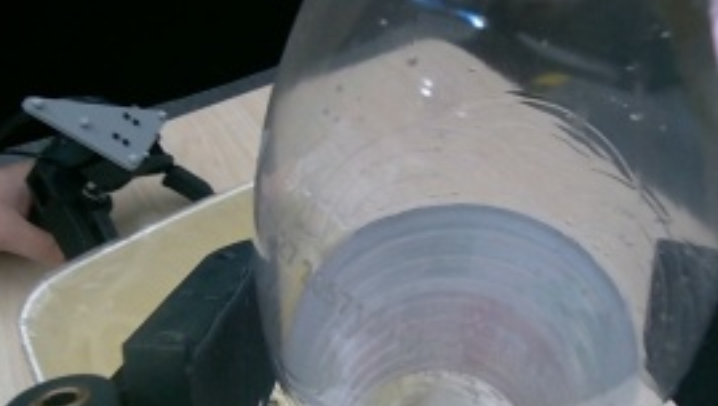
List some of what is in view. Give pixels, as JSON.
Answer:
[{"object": "bottle", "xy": [503, 223]}]

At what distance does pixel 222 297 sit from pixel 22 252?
0.420 m

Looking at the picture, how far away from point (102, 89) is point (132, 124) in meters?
0.341

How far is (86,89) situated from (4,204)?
313mm

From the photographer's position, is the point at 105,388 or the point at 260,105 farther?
the point at 260,105

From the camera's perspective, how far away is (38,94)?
0.677 metres

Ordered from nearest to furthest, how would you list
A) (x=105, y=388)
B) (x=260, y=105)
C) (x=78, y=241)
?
(x=105, y=388) → (x=78, y=241) → (x=260, y=105)

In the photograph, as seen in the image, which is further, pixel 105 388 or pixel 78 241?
pixel 78 241

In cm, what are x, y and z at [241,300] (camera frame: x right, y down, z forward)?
(-1.6, 1.3, 8.1)

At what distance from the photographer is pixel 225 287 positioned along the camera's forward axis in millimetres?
81

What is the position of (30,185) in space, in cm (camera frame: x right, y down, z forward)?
(-22.5, -1.1, 42.2)

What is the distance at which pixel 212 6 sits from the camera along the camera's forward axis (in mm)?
728

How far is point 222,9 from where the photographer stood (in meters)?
0.738

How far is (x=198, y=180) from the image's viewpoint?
51.6 cm

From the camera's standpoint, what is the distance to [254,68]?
807mm

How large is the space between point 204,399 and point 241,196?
0.278 m

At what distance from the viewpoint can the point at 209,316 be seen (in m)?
0.074

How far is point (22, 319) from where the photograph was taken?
0.279 metres
